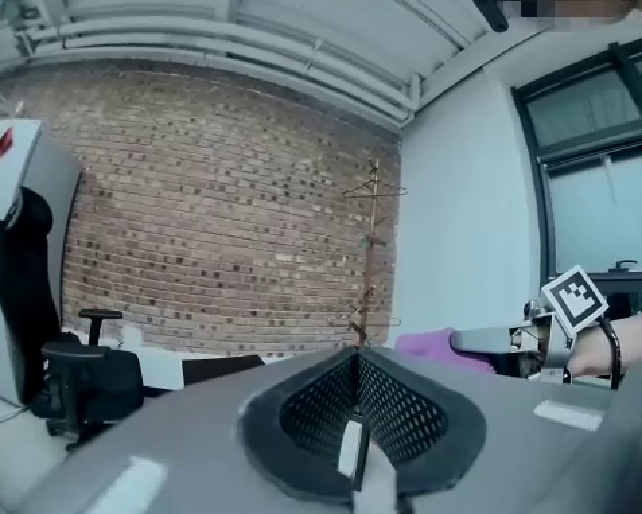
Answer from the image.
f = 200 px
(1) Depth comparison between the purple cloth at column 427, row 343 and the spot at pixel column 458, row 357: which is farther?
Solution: the purple cloth at column 427, row 343
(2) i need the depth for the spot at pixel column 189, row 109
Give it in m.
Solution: approx. 1.212 m
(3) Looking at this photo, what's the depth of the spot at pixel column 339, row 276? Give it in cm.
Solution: approx. 158.8 cm
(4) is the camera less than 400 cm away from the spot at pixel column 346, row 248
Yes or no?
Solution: yes
